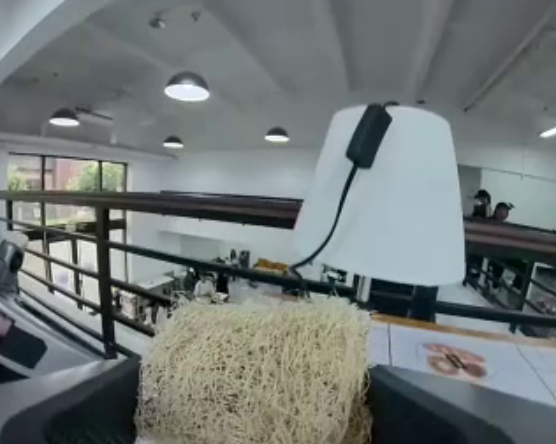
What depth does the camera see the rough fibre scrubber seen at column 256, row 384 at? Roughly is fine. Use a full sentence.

From the viewpoint of this photo, the rough fibre scrubber seen at column 256, row 384 is 7 cm away.

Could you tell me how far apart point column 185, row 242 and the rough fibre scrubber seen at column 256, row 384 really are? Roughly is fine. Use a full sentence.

Measured point to point, point column 185, row 242 and the rough fibre scrubber seen at column 256, row 384 are 707 cm apart.

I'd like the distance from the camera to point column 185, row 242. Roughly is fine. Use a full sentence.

Seen from the camera, point column 185, row 242 lies at a depth of 670 cm.

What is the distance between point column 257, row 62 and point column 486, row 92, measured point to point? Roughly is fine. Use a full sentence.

The segment joining point column 257, row 62 and point column 486, row 92 has a length of 418 cm.

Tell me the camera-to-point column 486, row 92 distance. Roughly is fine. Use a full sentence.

Point column 486, row 92 sits 400 cm from the camera.

